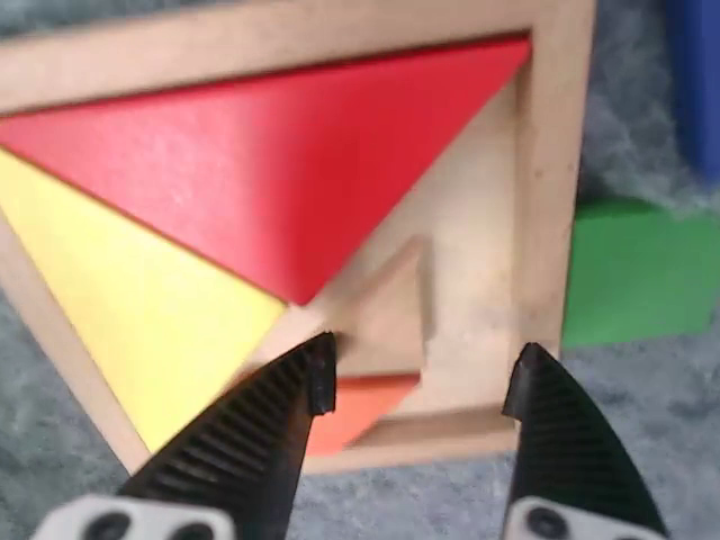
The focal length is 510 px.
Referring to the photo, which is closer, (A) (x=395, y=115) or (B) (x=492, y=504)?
(A) (x=395, y=115)

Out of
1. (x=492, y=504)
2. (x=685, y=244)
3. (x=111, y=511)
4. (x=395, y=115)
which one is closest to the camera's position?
(x=111, y=511)

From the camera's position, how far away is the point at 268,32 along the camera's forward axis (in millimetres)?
88

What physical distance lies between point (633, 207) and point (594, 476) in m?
0.060

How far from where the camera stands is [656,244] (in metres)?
0.116

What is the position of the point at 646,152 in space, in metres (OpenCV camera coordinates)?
(0.061, -0.023, 0.107)

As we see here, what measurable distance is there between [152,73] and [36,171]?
0.031 m

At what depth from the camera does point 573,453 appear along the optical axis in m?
0.086

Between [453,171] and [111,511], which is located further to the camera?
[453,171]

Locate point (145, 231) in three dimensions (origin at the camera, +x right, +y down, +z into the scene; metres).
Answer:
(-0.044, -0.007, 0.107)

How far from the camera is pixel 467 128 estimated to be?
0.105 metres

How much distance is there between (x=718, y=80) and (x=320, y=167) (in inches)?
2.90

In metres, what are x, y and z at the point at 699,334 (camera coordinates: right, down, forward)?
(0.095, 0.019, 0.141)

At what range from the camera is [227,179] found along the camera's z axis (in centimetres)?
10.2

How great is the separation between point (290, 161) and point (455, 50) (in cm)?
3.6

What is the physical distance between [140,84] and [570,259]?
9.7cm

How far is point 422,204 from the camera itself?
11.5 centimetres

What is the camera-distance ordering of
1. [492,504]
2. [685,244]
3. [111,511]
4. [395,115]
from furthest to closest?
1. [492,504]
2. [685,244]
3. [395,115]
4. [111,511]

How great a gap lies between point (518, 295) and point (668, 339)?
5.0 centimetres

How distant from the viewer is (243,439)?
0.090 metres

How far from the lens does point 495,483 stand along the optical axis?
0.594 ft

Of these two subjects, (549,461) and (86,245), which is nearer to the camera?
(549,461)

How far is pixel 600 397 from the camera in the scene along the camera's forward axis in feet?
0.511
